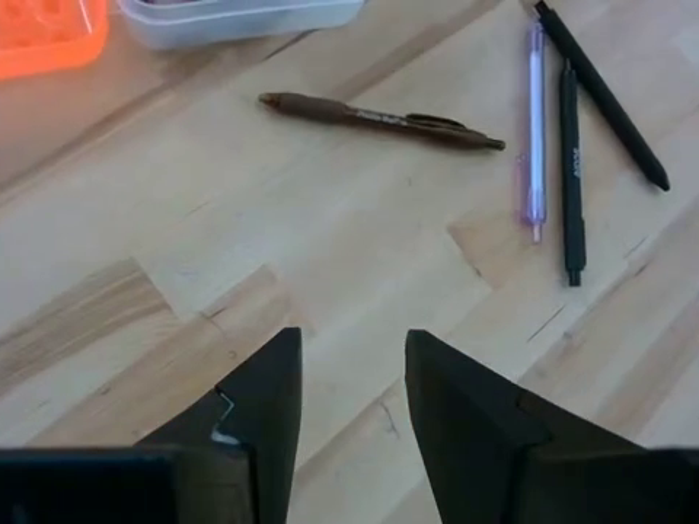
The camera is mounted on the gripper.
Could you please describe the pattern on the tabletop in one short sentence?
It has a pale wood grain pattern made up of joined planks in light and tan shades.
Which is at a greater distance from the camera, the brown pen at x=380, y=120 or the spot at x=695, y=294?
The spot at x=695, y=294
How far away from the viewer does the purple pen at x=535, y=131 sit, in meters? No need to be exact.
Approx. 0.30 m
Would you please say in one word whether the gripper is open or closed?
Open
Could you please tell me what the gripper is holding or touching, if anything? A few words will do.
Nothing at all
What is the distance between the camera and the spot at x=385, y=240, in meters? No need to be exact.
Approx. 0.26 m
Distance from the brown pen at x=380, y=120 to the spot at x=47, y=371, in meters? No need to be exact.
Approx. 0.21 m
